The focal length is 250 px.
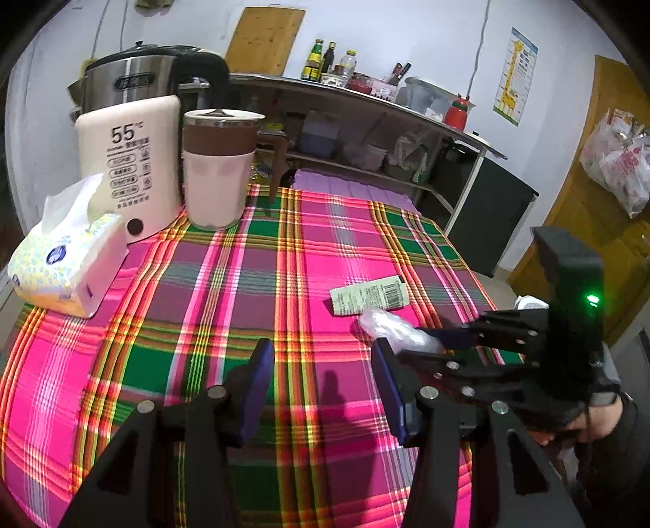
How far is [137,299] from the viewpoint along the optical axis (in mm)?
174

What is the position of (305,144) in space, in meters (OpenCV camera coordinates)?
(-0.071, -0.596, 0.994)

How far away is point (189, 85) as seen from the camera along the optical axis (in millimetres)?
538

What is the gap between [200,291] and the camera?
0.661ft

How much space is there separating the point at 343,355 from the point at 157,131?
0.911 ft

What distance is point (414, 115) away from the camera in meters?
0.67

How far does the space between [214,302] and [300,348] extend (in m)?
0.08

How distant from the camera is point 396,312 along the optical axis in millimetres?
239

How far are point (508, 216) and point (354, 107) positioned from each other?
1.06 m

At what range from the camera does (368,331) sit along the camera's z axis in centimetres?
19.3

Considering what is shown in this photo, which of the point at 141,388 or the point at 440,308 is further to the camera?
the point at 440,308

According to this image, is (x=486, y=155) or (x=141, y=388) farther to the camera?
(x=486, y=155)

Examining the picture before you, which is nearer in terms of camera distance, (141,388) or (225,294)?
(141,388)

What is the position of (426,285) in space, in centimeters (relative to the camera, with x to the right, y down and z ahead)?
(12.8, 0.7, 28.5)

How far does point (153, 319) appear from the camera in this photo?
0.548ft

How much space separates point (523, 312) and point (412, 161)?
107.1 centimetres

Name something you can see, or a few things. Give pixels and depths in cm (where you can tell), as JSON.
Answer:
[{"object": "pink jug", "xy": [219, 170], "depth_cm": 22.2}, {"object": "white water heater", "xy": [130, 162]}, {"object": "tissue pack", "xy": [65, 260]}, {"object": "green wrapper", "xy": [368, 296], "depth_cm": 22.5}, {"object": "plastic wrap", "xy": [396, 327], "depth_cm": 18.8}]

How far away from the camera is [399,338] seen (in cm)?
18.4
